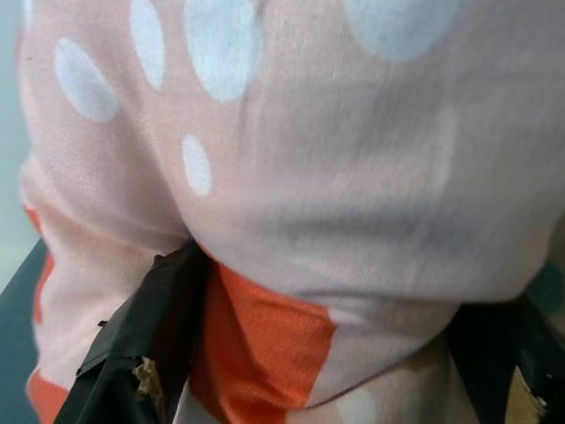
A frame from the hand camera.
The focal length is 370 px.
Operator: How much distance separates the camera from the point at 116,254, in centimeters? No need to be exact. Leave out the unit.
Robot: 10
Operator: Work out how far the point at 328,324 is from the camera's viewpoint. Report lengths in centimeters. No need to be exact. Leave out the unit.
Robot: 7
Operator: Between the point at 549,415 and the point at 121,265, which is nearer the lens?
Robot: point at 549,415
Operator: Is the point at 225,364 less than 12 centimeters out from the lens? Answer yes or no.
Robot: yes
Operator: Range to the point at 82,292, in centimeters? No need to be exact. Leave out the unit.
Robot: 10
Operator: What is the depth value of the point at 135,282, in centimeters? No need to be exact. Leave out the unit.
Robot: 10
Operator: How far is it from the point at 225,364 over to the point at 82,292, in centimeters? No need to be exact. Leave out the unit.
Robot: 4
